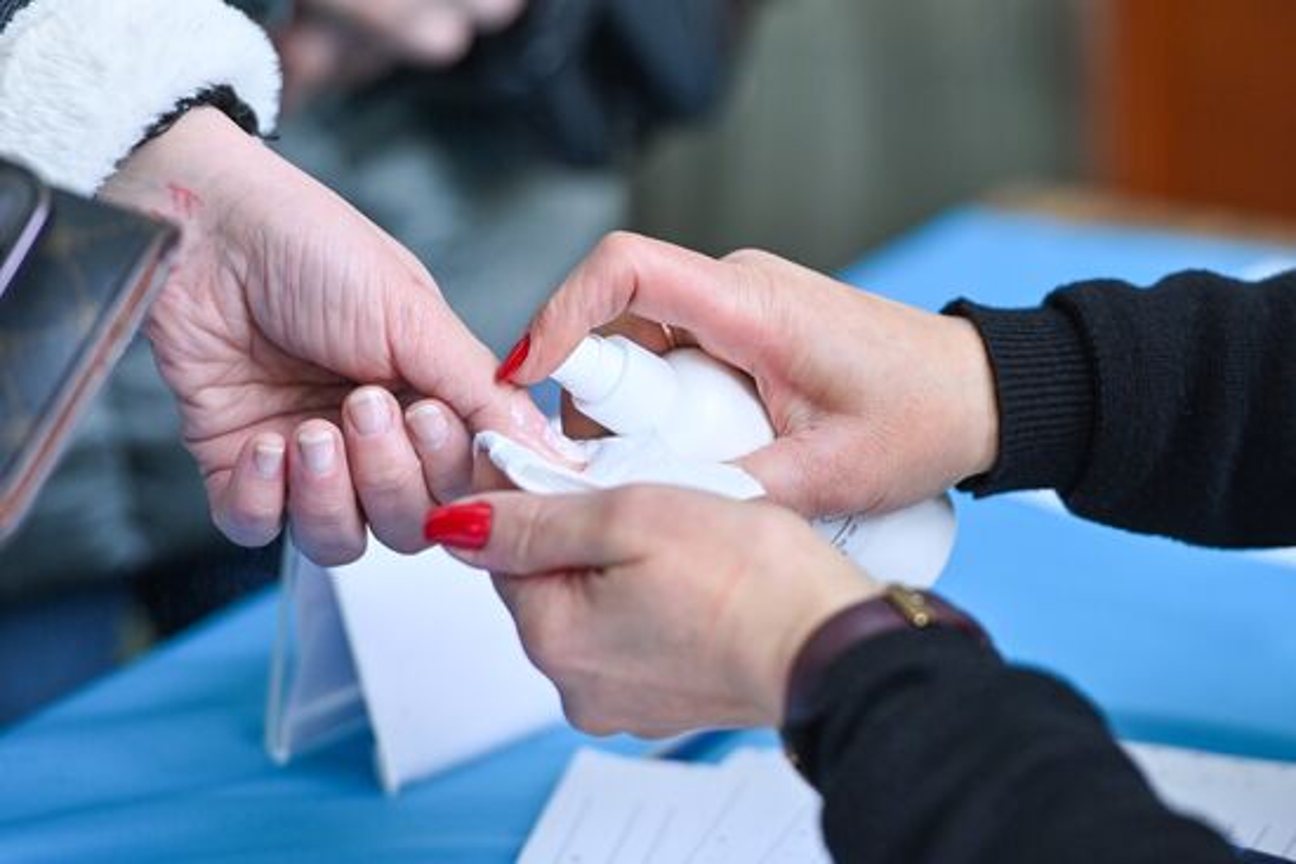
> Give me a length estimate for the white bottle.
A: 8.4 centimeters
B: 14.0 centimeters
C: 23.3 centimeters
B
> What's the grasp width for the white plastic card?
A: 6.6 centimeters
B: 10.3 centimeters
B
